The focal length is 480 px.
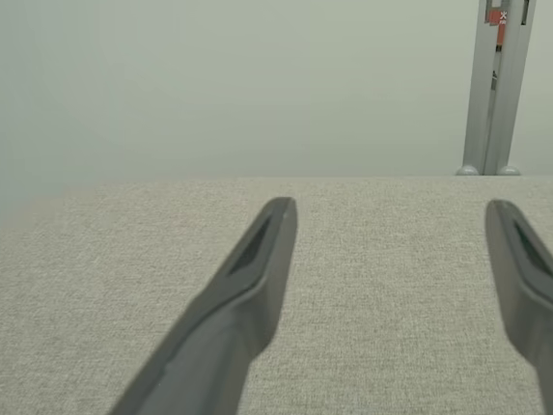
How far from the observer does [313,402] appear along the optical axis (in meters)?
0.238

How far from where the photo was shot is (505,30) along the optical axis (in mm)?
619

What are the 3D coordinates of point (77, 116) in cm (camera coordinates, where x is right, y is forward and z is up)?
(-30.4, 79.7, 14.4)

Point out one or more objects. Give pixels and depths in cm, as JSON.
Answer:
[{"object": "post", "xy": [507, 51], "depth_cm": 62.9}]

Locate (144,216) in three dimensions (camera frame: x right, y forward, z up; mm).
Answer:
(-108, 423, -7)

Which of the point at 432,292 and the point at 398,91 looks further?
the point at 398,91

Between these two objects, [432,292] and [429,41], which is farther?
[429,41]

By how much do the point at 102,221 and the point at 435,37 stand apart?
0.494 meters

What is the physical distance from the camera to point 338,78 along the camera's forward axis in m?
0.694

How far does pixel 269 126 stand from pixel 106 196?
33.5 centimetres

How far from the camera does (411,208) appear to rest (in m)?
0.383

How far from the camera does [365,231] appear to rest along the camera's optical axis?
1.176 feet

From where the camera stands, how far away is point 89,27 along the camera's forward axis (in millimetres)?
720

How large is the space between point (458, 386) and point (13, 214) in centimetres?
42.8

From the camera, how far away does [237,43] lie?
69.6 cm

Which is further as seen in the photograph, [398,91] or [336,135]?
[336,135]

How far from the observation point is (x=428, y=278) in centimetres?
30.0

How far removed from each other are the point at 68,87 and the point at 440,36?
564 millimetres
